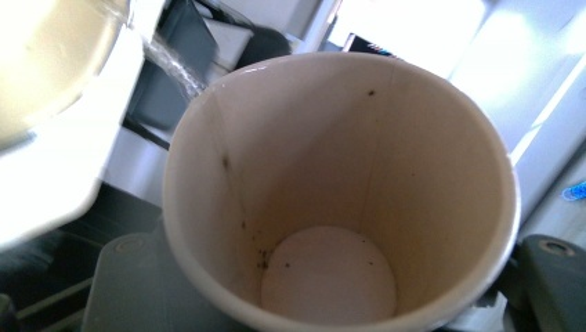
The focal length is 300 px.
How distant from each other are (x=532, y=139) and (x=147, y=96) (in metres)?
2.145

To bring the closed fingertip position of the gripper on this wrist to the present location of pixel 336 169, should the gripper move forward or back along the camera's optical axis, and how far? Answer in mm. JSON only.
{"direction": "forward", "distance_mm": 33}

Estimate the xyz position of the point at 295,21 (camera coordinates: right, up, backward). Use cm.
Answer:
(1.2, 68.2, -141.9)

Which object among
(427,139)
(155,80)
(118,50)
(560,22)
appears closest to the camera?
(427,139)

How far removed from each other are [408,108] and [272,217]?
87 millimetres

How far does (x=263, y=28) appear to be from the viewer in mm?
847

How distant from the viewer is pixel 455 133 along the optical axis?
0.277 feet

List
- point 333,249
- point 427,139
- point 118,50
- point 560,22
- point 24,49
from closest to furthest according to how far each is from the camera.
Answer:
point 427,139
point 333,249
point 24,49
point 118,50
point 560,22

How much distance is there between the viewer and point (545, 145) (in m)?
1.836

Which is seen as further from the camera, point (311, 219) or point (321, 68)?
point (311, 219)

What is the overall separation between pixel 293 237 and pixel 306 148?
2.31 inches

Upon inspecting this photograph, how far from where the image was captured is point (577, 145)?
5.962 feet

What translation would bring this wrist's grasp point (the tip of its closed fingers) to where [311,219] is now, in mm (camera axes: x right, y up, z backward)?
(2, -24, -56)

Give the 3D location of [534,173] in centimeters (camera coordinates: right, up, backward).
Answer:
(151.4, -5.1, -186.6)

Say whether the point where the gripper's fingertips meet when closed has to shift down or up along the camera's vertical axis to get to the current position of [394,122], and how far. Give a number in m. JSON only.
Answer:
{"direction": "up", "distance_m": 0.022}

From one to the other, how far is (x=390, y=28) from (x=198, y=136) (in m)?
1.995

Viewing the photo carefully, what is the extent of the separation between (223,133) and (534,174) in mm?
2348

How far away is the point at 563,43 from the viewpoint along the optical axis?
1772 mm

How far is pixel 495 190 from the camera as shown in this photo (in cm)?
6.8

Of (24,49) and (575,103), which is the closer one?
(24,49)

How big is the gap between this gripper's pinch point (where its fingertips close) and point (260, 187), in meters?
0.030

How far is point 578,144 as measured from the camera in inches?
71.43

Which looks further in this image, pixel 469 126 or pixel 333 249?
pixel 333 249

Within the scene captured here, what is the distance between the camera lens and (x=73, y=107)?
287 millimetres

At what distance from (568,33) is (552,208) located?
1050 millimetres

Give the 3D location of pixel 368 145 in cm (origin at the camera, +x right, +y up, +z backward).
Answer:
(3.1, 0.8, -12.5)

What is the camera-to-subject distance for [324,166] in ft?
0.475
